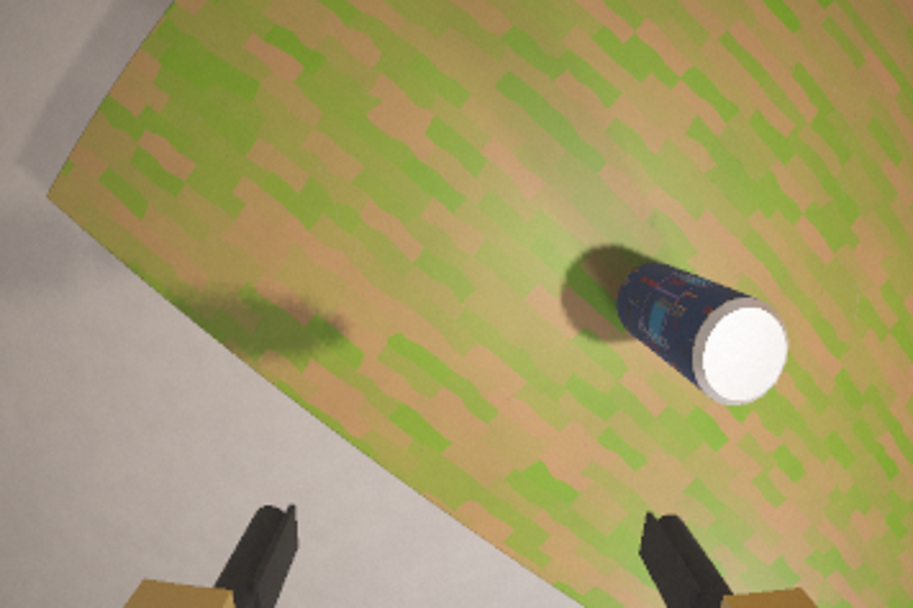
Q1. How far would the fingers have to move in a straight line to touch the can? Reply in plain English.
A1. roughly 16.4 centimeters

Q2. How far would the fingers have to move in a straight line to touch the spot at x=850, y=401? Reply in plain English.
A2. roughly 41.0 centimeters

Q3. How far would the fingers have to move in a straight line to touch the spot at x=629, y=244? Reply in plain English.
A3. roughly 27.9 centimeters

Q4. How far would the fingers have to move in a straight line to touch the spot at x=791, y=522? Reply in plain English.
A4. roughly 41.3 centimeters

